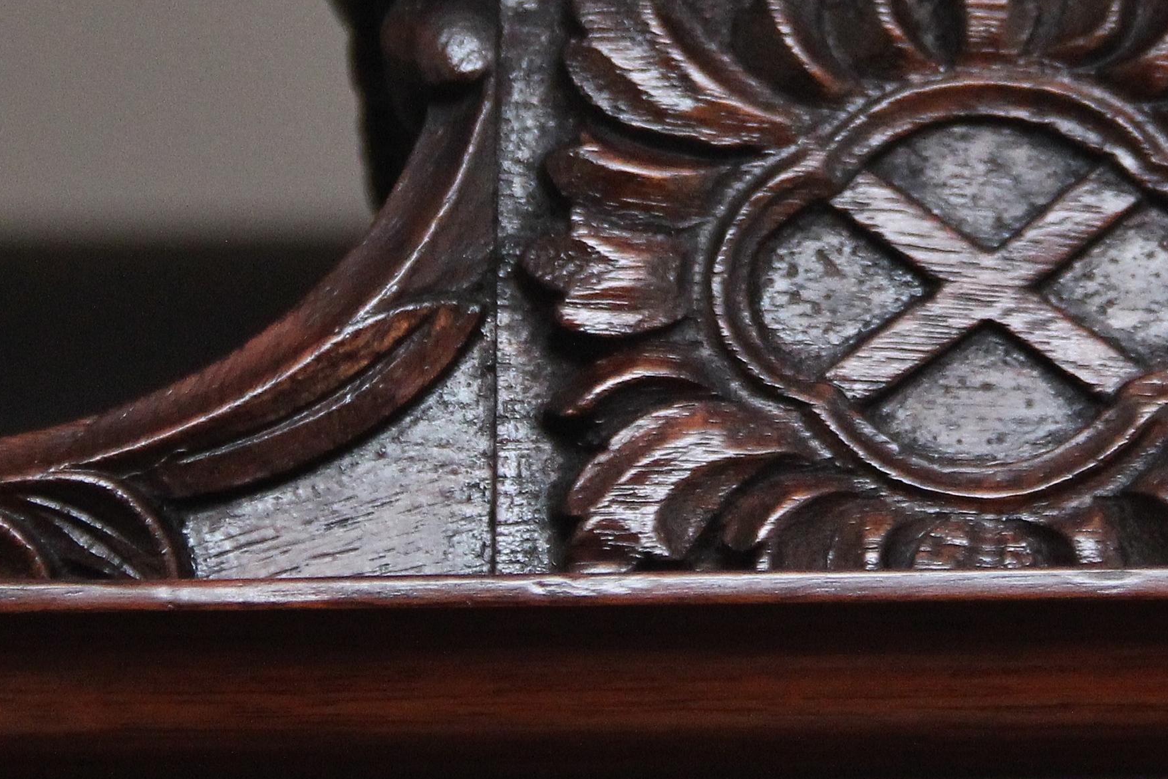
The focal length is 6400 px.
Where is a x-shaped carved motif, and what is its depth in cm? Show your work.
Location: (986, 284)
Edge pixels: (827, 373), (1134, 208)
Size in pixels = √((1134 − 827)² + (373 − 208)²) = 349 px
Actual size ≈ 3.8 cm
Distance = focal length × actual size / size in pixels = 6400 × 3.8 / 349 = 69.7 cm
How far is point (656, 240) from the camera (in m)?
0.701
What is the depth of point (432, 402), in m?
0.700
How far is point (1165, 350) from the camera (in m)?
0.697
